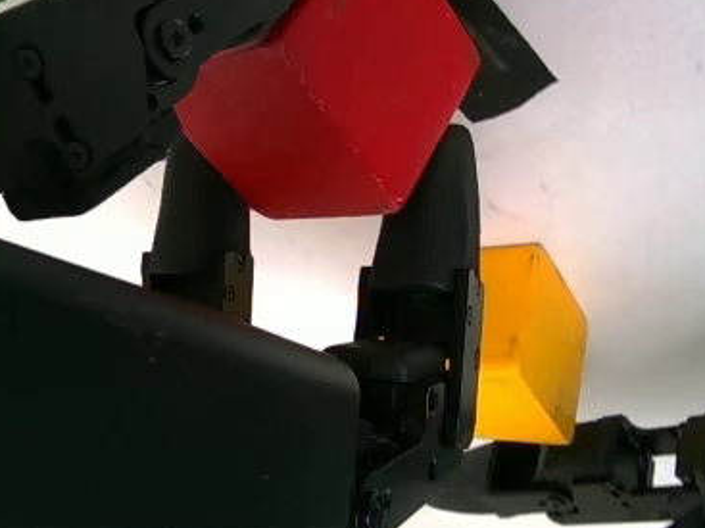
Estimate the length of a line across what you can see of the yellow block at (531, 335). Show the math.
Physical span: about 6.1 cm
Edges: (528, 441), (535, 243)
Span in pixels = sqrt((535 - 528)^2 + (441 - 243)^2) = 198 px
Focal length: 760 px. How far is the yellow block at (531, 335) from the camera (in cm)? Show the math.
Depth = focal length * physical span / span in pixels = 760 * 6.1 / 198 = 23.4 cm
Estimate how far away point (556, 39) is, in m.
0.18
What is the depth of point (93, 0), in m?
0.09
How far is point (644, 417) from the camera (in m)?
0.29
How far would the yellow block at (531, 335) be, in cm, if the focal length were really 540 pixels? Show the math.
Depth = focal length * physical span / span in pixels = 540 * 6.1 / 198 = 16.6 cm
